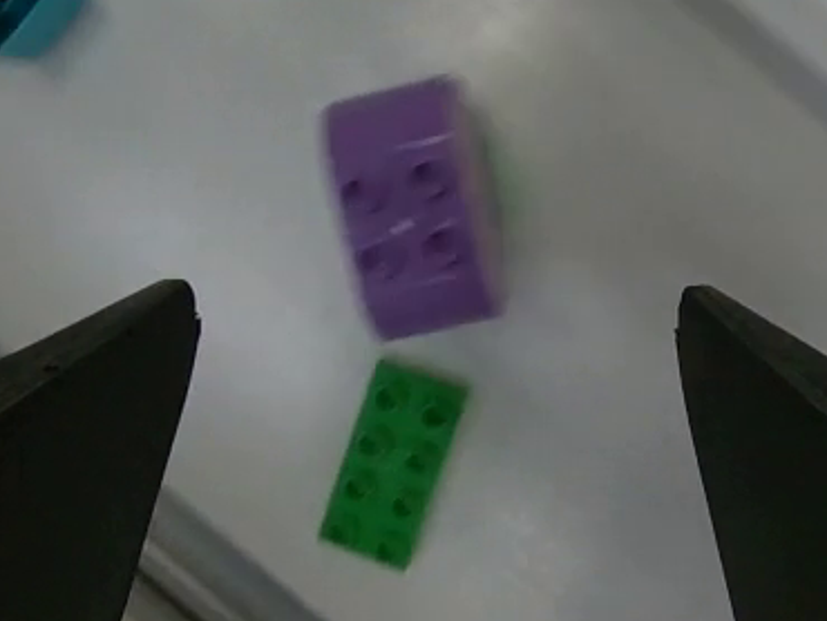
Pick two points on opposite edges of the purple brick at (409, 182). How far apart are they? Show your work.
Actual size ≈ 5.9 cm
Edge pixels: (389, 90), (442, 328)
Size in pixels = √((442 − 389)² + (328 − 90)²) = 244 px
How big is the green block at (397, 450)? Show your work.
Actual size ≈ 6.4 cm
Edge pixels: (361, 553), (424, 374)
Size in pixels = √((424 − 361)² + (553 − 374)²) = 190 px
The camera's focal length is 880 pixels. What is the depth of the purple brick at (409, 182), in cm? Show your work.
Depth = focal length × actual size / size in pixels = 880 × 5.9 / 244 = 21.3 cm
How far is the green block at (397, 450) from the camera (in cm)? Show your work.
Depth = focal length × actual size / size in pixels = 880 × 6.4 / 190 = 29.6 cm
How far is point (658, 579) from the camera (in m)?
0.283
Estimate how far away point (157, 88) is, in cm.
28.9
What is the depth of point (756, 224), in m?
0.270
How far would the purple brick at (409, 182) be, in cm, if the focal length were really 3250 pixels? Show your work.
Depth = focal length × actual size / size in pixels = 3250 × 5.9 / 244 = 78.6 cm
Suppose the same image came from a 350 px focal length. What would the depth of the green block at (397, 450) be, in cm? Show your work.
Depth = focal length × actual size / size in pixels = 350 × 6.4 / 190 = 11.8 cm
